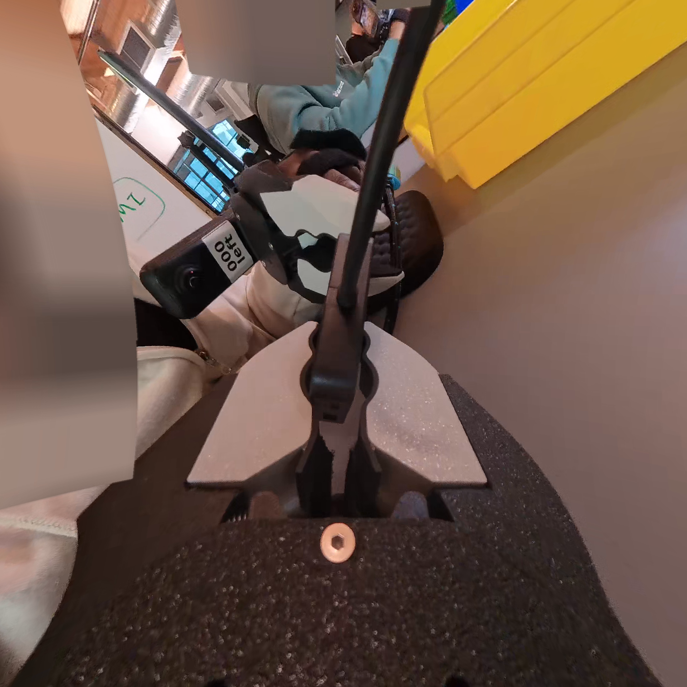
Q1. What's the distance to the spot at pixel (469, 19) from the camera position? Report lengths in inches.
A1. Roughly 13.1 in.

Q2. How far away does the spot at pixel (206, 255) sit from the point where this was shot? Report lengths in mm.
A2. It's about 210 mm away.

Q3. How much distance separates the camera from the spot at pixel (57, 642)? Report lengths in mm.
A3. It's about 42 mm away.

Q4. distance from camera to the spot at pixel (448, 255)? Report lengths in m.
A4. Looks like 0.250 m.

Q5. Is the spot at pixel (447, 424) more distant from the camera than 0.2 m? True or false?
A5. False.

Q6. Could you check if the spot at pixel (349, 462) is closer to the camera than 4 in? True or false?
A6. False.

